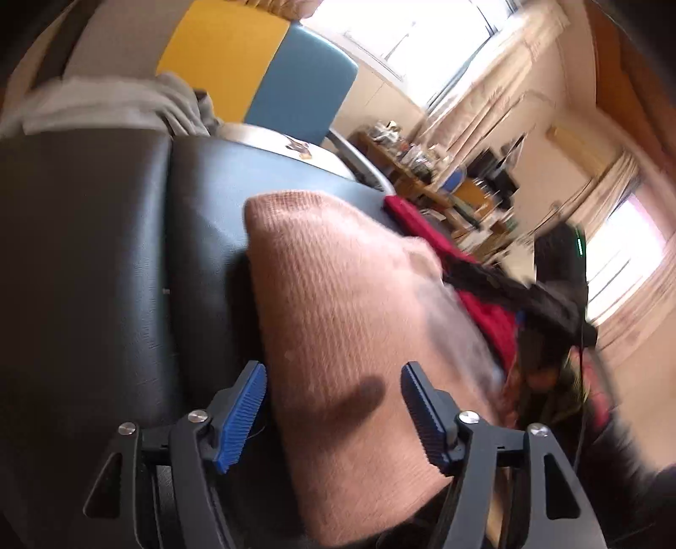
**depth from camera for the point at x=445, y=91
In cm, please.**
122.5

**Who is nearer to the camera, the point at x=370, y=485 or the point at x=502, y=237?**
point at x=370, y=485

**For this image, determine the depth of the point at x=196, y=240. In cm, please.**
21.2

